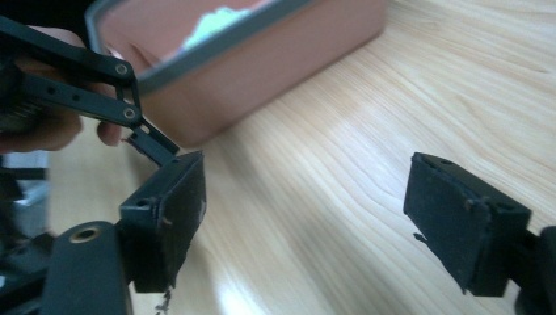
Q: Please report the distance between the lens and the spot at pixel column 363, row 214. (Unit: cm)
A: I'd estimate 19.0cm.
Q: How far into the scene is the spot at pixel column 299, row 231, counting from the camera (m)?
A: Maybe 0.196m.
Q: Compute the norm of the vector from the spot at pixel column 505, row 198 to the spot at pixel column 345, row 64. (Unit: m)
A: Just about 0.231m.
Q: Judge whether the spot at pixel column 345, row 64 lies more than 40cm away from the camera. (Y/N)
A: N
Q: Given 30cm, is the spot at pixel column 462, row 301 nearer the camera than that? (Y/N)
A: Y
